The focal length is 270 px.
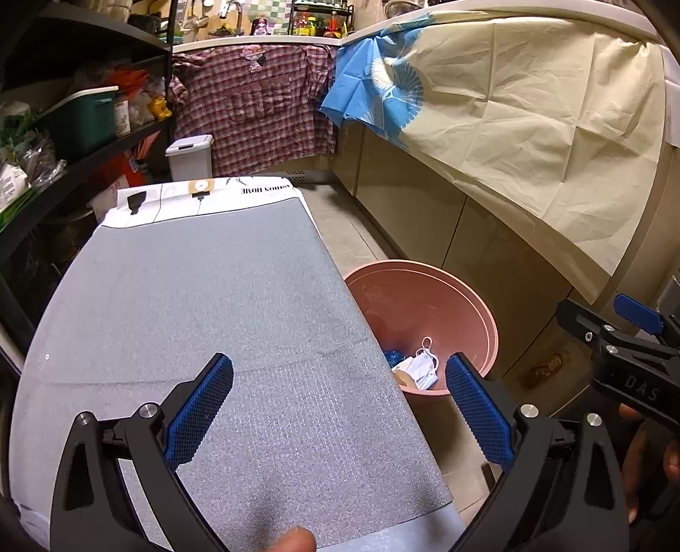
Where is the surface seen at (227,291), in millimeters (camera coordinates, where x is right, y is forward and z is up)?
(-136, 303, -18)

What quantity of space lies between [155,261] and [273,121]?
41.11 inches

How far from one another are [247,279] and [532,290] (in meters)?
0.448

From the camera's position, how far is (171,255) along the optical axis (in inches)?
13.66

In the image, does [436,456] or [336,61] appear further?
[336,61]

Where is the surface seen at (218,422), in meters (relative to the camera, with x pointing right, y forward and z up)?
(-0.101, 0.181, -0.121)

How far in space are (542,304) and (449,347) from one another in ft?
0.614

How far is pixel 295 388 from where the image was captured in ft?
0.712

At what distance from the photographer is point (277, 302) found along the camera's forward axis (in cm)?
29.7

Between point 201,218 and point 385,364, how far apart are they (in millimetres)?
407

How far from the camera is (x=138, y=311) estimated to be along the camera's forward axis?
25.7 centimetres

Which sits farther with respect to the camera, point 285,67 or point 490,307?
point 285,67

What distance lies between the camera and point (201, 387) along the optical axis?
79mm

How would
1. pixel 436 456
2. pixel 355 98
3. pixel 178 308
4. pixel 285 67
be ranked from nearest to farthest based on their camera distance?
pixel 178 308 < pixel 436 456 < pixel 355 98 < pixel 285 67

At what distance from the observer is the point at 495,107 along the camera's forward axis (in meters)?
0.338

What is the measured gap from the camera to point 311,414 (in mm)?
200

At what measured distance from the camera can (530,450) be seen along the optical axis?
46mm

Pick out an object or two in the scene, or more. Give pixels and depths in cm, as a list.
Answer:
- mask (421,368): 46.2 cm
- small white bin (190,157): 88.5 cm
- plaid shirt (253,105): 101.4 cm
- grey-covered table (201,300): 28.6 cm
